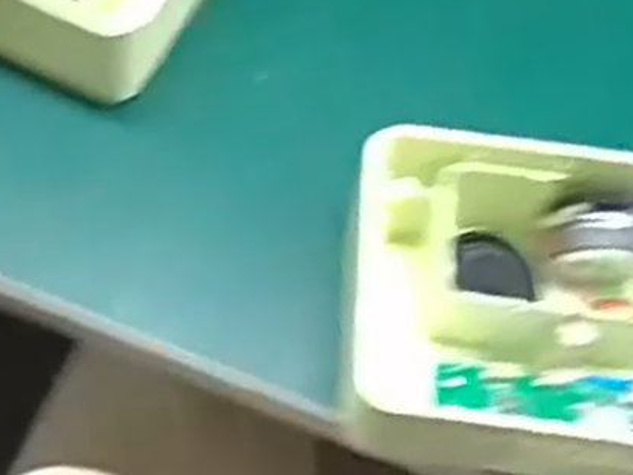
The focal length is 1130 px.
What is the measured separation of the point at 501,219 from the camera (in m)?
0.437

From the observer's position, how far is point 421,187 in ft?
1.352

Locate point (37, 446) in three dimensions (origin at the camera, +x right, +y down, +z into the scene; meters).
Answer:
(-0.126, 0.095, 0.506)

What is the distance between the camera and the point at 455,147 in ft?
1.352

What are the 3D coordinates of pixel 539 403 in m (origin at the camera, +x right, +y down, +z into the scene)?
(0.069, 0.053, 0.388)

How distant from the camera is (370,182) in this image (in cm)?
39.9

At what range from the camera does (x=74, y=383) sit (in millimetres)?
505

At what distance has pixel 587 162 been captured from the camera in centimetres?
42.0

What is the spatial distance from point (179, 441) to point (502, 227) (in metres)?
0.173

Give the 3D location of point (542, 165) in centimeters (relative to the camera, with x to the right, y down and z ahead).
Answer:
(7.7, -2.6, 41.7)

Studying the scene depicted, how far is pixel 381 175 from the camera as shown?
0.402 meters

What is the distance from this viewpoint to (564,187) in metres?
0.425

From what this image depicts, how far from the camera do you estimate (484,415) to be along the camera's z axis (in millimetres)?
383
